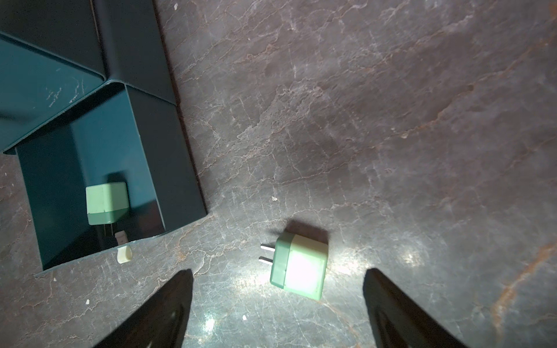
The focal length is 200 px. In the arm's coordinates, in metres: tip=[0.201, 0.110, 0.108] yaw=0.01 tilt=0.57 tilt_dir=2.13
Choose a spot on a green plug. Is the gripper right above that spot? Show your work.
Green plug: at (300, 256)
Spot straight below the gripper: (309, 228)
Offset right in the picture ≈ -0.003 m
Offset up in the picture ≈ -0.016 m
Picture right, in the arm's axes = (cos(yaw), sin(yaw)) = (cos(0.01), sin(0.01)) = (1.000, 0.010)
Picture up, in the arm's axes = (-sin(yaw), cos(yaw)) = (-0.010, 1.000)
Move = offset right · picture right + offset up · picture up = -0.003 · (1.000, 0.010) + (-0.016) · (-0.010, 1.000) = (-0.003, -0.016) m
Target = tip + move = (0.201, 0.110) + (-0.003, -0.016) = (0.198, 0.094) m
Length of the move = √((-0.003)² + (-0.016)²) = 0.016 m
Lined up (within 0.02 m)? 0.016 < 0.02, so yes
